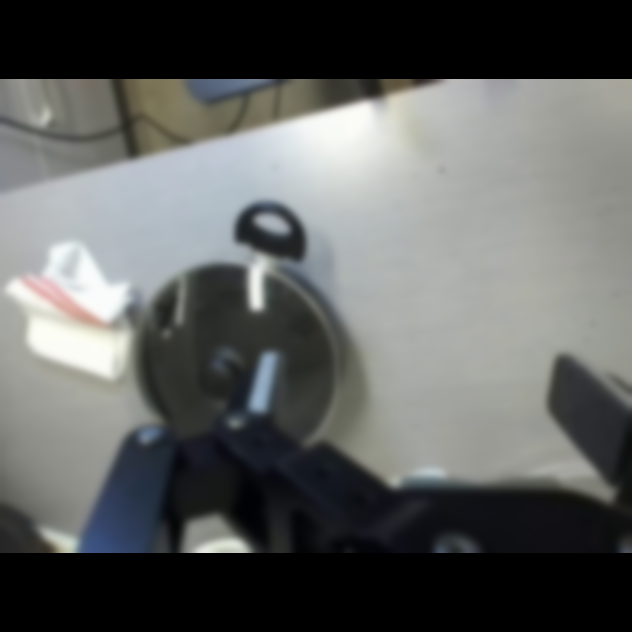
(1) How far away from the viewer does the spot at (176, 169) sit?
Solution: Roughly 64.7 cm
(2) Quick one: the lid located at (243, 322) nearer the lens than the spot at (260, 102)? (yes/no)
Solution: Yes
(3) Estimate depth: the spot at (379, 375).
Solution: Roughly 63.9 cm
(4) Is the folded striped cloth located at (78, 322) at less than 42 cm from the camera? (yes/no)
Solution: No
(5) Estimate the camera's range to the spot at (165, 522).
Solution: Roughly 8.6 cm
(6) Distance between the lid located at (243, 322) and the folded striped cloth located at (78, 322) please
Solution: Roughly 30.3 cm
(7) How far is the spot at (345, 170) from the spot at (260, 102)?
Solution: Roughly 103.0 cm
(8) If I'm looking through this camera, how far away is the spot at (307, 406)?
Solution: Roughly 55.6 cm
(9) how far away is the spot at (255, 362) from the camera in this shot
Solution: Roughly 54.1 cm
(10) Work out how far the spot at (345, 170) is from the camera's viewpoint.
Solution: Roughly 59.9 cm
